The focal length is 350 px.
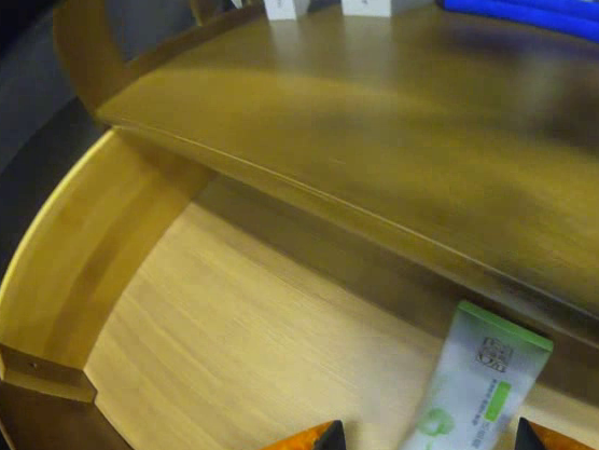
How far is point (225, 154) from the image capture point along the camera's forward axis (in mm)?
129

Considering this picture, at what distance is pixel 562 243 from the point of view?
0.067 m

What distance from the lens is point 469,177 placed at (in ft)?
0.290

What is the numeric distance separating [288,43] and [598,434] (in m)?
0.301

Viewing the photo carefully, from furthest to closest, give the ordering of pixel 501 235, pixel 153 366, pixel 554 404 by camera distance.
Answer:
pixel 153 366 > pixel 554 404 > pixel 501 235

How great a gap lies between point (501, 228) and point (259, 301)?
148mm

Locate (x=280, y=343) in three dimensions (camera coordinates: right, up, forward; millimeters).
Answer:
(-13, -68, 175)

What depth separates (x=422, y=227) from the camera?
3.25 inches

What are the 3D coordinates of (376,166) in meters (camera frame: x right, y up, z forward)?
(0.021, 0.020, 0.100)

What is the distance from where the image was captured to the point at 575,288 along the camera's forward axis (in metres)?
0.059

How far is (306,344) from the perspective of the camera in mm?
170

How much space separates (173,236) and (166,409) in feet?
0.439

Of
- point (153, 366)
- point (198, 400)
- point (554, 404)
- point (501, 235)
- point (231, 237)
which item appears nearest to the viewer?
point (501, 235)

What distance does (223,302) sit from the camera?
0.204 metres

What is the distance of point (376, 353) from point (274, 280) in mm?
76

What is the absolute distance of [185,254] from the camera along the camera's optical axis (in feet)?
0.787

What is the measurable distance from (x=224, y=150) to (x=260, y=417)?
13.9 centimetres

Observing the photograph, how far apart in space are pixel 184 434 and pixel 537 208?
209mm

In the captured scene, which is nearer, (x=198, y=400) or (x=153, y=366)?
(x=198, y=400)

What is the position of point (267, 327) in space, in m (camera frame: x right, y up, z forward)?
(-0.019, -0.061, 0.184)

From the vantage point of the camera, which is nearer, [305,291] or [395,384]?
[395,384]

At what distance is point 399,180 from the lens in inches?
3.72

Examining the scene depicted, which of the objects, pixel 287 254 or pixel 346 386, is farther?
pixel 287 254
